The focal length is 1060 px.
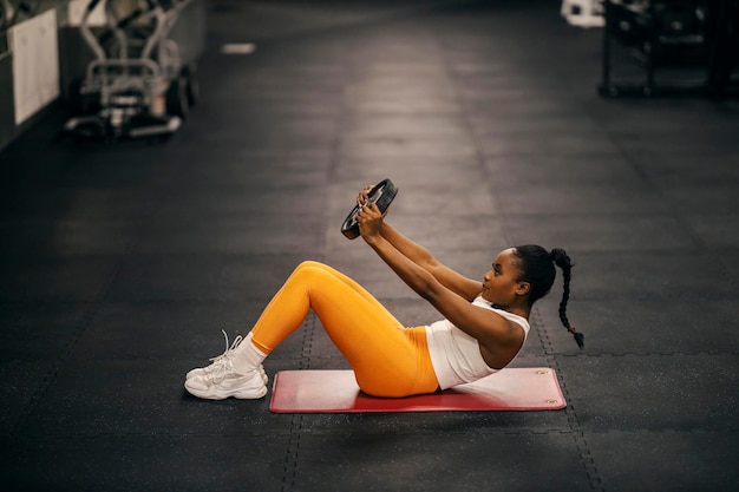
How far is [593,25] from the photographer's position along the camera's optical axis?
519 inches

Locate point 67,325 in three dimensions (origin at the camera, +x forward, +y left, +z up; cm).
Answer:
(485, 138, -36)

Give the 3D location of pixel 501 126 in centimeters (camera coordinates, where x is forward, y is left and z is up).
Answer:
(859, -107, 97)

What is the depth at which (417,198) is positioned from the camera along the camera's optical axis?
682cm

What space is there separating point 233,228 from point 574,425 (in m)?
2.93

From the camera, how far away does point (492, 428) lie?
3818 millimetres

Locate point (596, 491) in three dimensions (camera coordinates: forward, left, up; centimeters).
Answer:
(345, -74, -80)

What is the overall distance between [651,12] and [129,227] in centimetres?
621

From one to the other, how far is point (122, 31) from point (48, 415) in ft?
17.7

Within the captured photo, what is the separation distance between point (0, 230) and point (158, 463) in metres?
3.01

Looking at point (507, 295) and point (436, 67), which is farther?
point (436, 67)

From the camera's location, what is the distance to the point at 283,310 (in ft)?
12.4

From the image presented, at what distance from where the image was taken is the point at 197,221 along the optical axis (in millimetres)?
6367

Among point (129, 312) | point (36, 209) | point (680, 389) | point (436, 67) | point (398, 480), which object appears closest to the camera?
point (398, 480)

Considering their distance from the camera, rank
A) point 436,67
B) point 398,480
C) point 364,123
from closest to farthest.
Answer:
point 398,480
point 364,123
point 436,67

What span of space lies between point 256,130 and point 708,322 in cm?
466

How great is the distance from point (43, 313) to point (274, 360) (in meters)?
1.26

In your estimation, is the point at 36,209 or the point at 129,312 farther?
the point at 36,209

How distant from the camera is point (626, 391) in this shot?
414cm

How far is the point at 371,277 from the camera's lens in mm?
5457

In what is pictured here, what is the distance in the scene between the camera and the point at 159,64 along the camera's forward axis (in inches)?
340

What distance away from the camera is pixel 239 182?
7.18 m

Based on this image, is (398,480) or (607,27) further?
(607,27)
